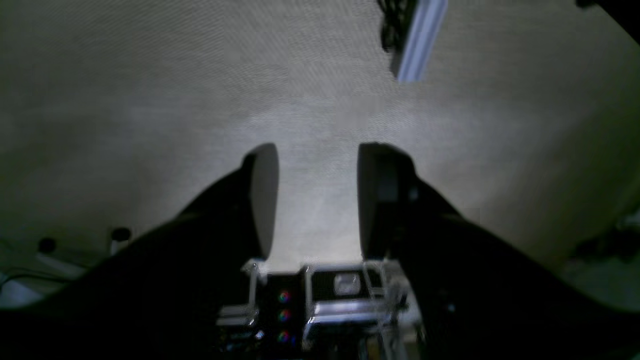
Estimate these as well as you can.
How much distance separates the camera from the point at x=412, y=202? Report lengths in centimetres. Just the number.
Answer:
8.3
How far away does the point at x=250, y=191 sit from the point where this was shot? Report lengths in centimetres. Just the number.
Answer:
9.1
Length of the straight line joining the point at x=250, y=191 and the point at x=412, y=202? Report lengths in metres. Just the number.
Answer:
0.052
